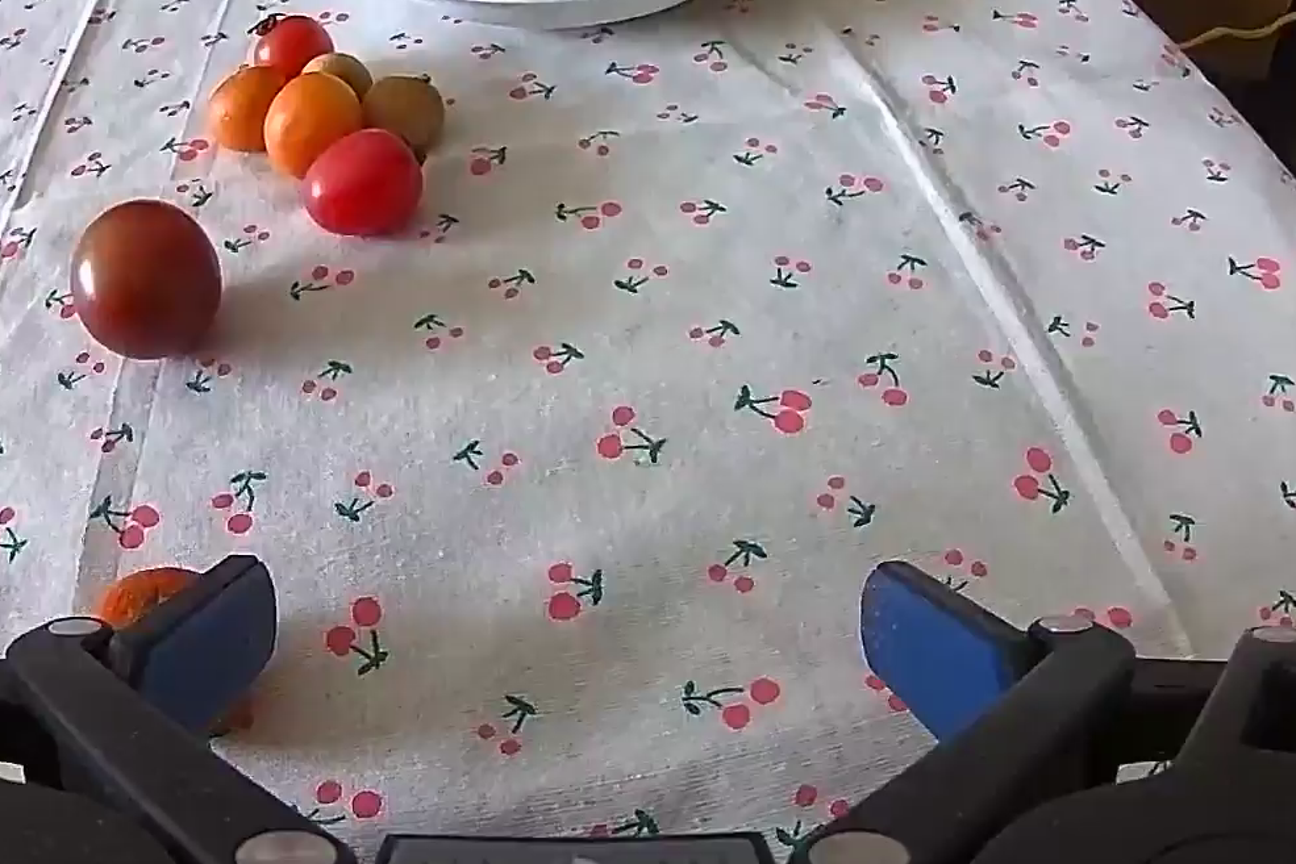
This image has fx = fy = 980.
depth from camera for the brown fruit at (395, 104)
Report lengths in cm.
29
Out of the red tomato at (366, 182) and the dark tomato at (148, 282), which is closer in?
dark tomato
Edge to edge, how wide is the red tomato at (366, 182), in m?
0.03
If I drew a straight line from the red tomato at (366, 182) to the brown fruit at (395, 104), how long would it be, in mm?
40
